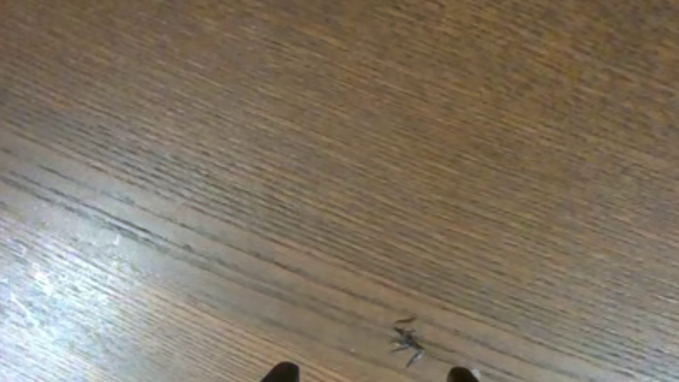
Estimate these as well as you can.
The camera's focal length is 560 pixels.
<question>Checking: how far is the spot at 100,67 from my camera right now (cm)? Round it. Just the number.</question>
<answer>19</answer>
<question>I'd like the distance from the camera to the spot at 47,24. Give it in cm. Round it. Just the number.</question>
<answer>19</answer>
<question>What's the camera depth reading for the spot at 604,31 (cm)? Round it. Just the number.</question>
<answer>14</answer>
